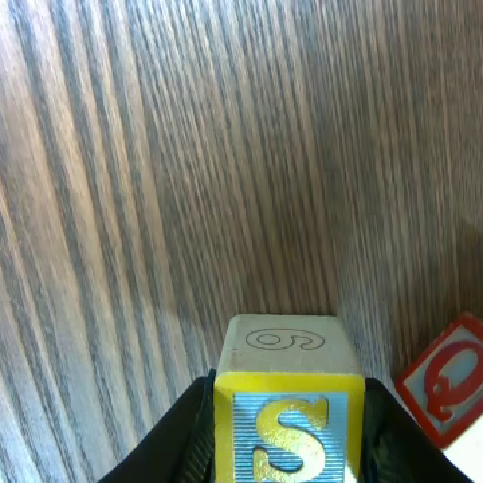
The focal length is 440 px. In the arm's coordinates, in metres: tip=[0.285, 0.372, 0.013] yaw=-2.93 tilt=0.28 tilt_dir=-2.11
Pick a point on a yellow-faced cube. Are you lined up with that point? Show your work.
Yellow-faced cube: pixel (289, 387)
Going straight down, the gripper lands at: (288, 399)
Offset right in the picture ≈ -0.002 m
Offset up in the picture ≈ 0.010 m
Picture right, in the arm's axes = (cos(yaw), sin(yaw)) = (cos(-2.93), sin(-2.93)) = (-0.978, -0.210)
Picture up, in the arm's axes = (-sin(yaw), cos(yaw)) = (0.210, -0.978)
Move = offset right × picture right + offset up × picture up = -0.002 × (-0.978, -0.210) + 0.010 × (0.210, -0.978) = (0.004, -0.009) m
Goal = tip + move = (0.285, 0.372) + (0.004, -0.009) = (0.289, 0.363) m
Length of the move = √(0.004² + (-0.009)²) = 0.010 m
Lined up (within 0.02 m)? 0.010 < 0.02, so yes
